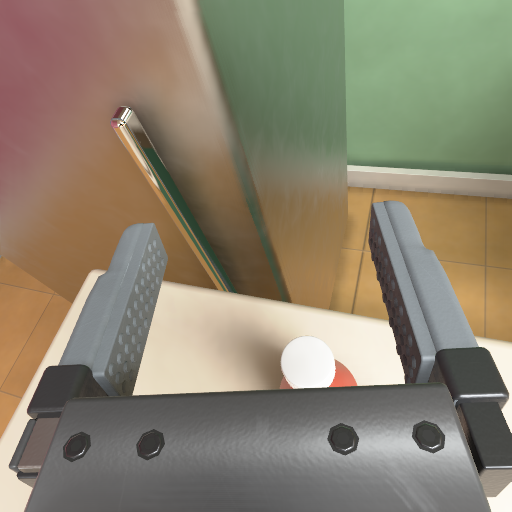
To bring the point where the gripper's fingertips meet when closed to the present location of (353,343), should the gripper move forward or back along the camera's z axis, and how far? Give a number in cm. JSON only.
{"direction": "forward", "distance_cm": 25.3}

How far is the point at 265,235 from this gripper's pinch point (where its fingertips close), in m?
0.460

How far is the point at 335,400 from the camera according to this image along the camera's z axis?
66 millimetres

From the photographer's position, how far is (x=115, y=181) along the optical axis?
0.564m

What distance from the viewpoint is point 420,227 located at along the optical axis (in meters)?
1.507

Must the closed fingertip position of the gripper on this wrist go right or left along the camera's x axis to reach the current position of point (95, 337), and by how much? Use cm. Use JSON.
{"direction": "left", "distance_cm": 4.1}

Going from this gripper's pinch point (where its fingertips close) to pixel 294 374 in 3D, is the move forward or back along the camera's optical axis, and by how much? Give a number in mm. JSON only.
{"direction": "forward", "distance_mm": 71}

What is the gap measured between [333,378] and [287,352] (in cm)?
3.0

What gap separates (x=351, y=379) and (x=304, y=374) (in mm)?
76

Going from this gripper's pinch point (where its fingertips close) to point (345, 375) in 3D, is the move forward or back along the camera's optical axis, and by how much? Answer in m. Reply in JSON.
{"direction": "forward", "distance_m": 0.123}

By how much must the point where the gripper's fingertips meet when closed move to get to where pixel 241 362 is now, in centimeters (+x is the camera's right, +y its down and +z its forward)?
(-1.7, 11.6, 26.6)

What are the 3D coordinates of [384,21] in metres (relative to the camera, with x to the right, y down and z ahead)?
(0.372, -0.679, 1.135)

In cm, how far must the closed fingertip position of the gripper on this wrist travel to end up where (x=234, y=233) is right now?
47.1

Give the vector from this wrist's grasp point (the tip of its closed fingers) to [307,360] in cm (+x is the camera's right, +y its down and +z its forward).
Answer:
(2.4, 6.2, 7.3)

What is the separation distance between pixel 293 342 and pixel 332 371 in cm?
2.5

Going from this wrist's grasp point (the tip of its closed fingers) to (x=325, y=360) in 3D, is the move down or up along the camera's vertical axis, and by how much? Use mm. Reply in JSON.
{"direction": "down", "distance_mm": 62}

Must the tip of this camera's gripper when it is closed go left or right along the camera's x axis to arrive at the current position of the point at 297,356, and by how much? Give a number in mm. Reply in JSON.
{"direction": "right", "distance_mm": 20}

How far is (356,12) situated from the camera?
1.135 meters

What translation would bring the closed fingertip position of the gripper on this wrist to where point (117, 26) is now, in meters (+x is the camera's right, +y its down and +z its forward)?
(-0.123, -0.192, 0.211)

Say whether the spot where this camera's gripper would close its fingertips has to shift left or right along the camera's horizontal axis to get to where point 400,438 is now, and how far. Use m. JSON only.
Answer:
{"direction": "right", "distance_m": 0.020}
